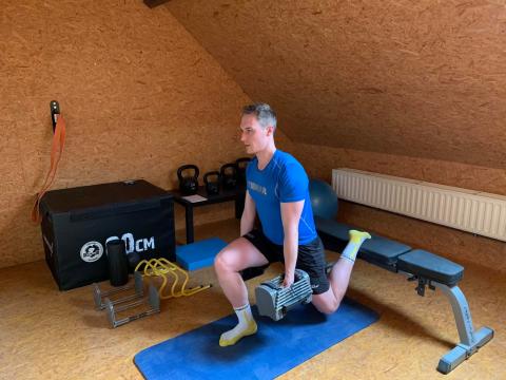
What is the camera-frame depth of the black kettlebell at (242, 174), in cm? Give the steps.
Opposite edges: (245, 156), (240, 187)
Real span across the view: about 28.2 cm
Span in the image = sqrt((245 - 240)^2 + (187 - 156)^2) = 31 px
Focal length: about 410 px
Distance from the camera = focal length * real span / span in the image = 410 * 28.2 / 31 = 373.0 cm
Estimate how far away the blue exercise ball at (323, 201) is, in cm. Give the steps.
Opposite edges: (319, 179), (325, 219)
Real span across the view: about 31.1 cm
Span in the image = sqrt((325 - 319)^2 + (219 - 179)^2) = 40 px
Distance from the camera = focal length * real span / span in the image = 410 * 31.1 / 40 = 318.8 cm
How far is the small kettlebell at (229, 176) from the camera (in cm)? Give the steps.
Opposite edges: (229, 162), (229, 190)
Real span across the view: about 23.5 cm
Span in the image = 190 - 162 = 28 px
Distance from the camera = focal length * real span / span in the image = 410 * 23.5 / 28 = 344.1 cm
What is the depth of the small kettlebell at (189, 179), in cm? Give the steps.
Opposite edges: (188, 164), (188, 195)
Real span across the view: about 25.1 cm
Span in the image = 195 - 164 = 31 px
Distance from the camera = focal length * real span / span in the image = 410 * 25.1 / 31 = 332.0 cm
